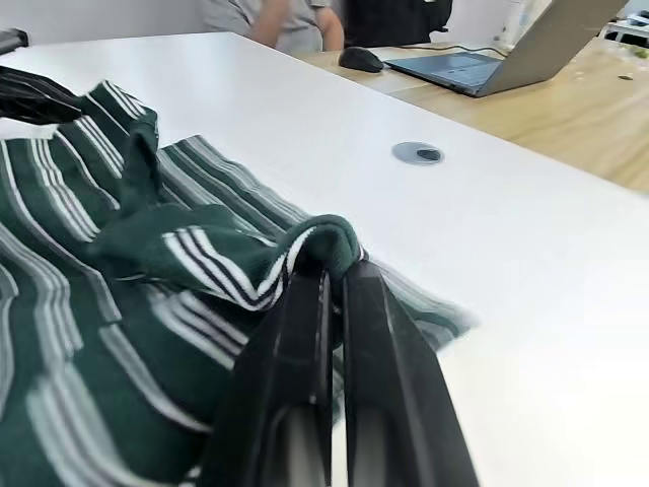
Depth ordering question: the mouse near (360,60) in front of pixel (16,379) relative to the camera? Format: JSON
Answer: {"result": false}
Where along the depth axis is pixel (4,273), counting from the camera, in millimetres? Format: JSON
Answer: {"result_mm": 172}
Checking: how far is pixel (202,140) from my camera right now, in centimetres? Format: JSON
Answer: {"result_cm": 33.0}
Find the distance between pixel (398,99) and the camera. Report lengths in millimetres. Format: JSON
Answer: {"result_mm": 464}
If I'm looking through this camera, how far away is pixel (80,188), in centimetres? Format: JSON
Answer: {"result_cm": 23.3}
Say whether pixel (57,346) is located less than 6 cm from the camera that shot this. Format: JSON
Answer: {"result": false}
